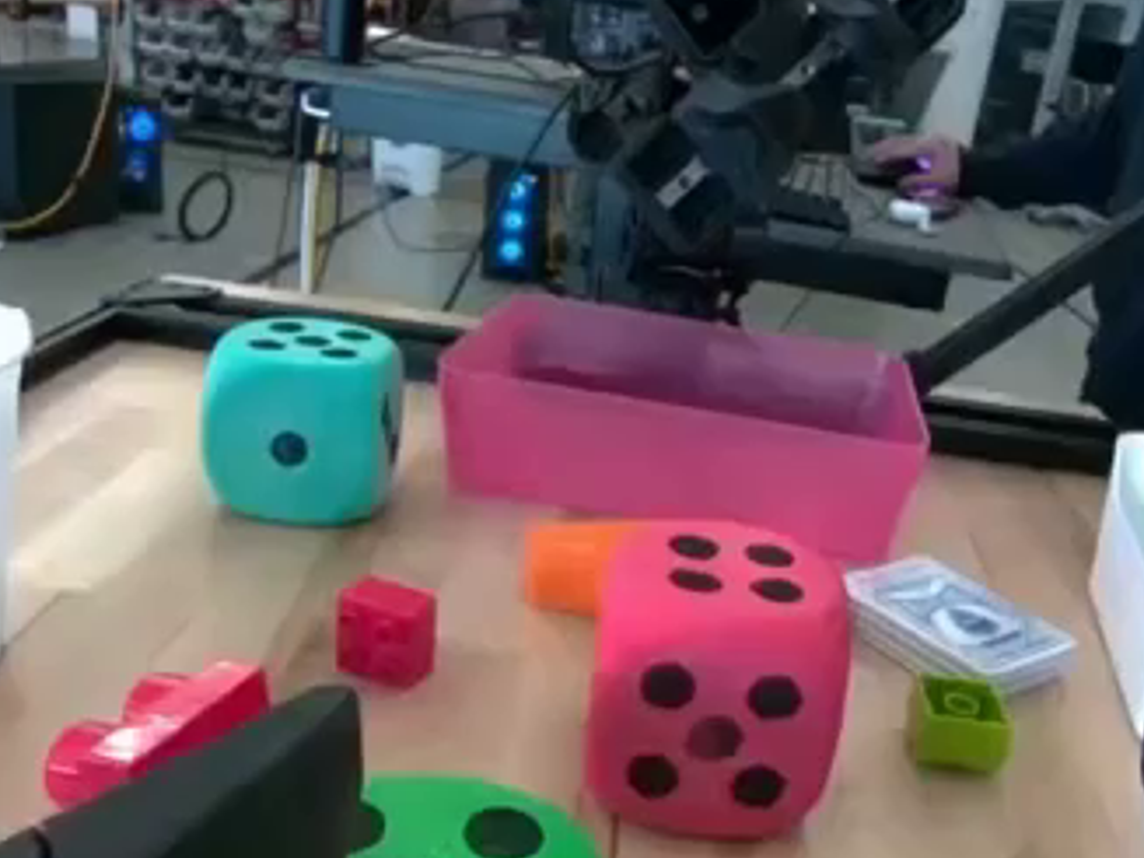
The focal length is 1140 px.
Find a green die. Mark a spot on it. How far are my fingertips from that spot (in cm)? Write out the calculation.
Where the fingertips would meet: at (765, 727), depth ≈ 11.0 cm
Green die: at (956, 716), depth ≈ 42.0 cm
Ahead = object depth − fingertip depth = 42.0 − 11.0 = 31.0 cm
Right of the fingertips ≈ 10.0 cm
Down from the fingertips ≈ 5.0 cm
Distance = √(ahead² + right² + down²) = √(31.0² + 10.0² + 5.0²) = 33.0 cm
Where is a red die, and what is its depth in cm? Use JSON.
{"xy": [725, 628], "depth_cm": 34.0}
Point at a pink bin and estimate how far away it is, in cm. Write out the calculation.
Location: (631, 414)
Edges: (442, 380), (921, 464)
Size in the image = √((921 − 442)² + (464 − 380)²) = 486 px
Real size ≈ 23.6 cm
Depth = focal length × real size / size in the image = 1140 × 23.6 / 486 = 55.4 cm
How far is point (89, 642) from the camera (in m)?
0.420
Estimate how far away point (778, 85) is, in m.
0.531
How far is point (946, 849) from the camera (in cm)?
38.0
